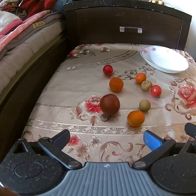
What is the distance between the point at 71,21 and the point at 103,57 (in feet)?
0.74

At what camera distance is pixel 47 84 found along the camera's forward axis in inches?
12.45

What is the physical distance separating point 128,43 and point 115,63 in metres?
0.16

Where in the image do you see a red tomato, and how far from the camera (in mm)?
(156, 90), 243 mm

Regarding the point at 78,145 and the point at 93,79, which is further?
the point at 93,79

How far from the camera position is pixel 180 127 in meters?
0.19

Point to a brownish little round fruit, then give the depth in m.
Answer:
[145, 105], 0.221 m

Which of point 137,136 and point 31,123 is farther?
point 31,123

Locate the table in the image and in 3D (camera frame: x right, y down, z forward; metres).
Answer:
(83, 84), at (-0.040, -0.037, 0.305)

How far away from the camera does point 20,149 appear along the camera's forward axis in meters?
0.07

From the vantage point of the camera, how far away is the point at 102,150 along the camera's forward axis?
183 mm

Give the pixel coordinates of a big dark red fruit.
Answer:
(109, 104)

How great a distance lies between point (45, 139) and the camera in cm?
8.7

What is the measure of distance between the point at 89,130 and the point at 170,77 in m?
0.29

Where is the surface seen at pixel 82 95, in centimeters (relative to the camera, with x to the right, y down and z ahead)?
(-4.0, -0.7, 27.9)

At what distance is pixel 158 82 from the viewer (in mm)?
290

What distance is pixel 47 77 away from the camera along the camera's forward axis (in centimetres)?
35.0

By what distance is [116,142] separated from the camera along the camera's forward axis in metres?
0.19

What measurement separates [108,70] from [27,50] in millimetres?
242

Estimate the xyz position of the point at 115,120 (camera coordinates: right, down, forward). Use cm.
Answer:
(3.4, 4.7, 22.4)

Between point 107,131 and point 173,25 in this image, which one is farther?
point 173,25
